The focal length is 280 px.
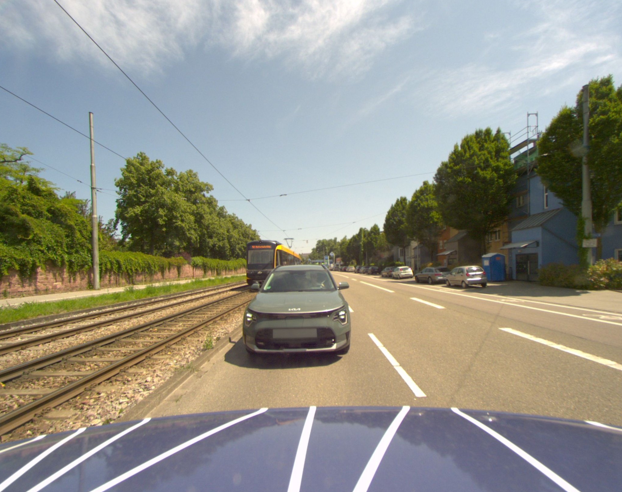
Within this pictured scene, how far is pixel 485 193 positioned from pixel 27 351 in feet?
96.0

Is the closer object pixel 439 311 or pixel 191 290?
pixel 439 311

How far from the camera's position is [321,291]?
6.37m

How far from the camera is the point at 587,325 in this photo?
7003 mm

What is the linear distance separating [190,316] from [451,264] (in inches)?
1041

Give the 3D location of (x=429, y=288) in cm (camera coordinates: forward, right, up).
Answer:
(2009, 880, -316)

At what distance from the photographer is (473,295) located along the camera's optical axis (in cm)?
1489

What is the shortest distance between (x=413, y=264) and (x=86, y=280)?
45.7m

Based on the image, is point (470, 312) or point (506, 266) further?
point (506, 266)

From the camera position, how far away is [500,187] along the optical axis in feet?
73.9

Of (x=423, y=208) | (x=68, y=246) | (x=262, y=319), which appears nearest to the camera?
(x=262, y=319)

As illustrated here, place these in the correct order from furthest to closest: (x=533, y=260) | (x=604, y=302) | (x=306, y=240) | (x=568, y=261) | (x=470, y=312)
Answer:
(x=306, y=240) → (x=533, y=260) → (x=568, y=261) → (x=604, y=302) → (x=470, y=312)

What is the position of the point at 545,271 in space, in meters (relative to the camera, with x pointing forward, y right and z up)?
(16.50, 14.26, -1.58)

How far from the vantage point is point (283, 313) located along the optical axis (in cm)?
428

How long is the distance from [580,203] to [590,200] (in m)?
0.52

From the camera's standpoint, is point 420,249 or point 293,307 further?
point 420,249

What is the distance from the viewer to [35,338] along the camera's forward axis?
7.33 meters

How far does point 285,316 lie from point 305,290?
304 cm

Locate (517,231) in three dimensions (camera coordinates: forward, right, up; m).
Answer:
(21.07, 15.82, 1.01)

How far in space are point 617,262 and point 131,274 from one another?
3337 centimetres

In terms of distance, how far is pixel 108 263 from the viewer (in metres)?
19.7

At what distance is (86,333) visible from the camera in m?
7.27

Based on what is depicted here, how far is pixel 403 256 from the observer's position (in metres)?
55.1
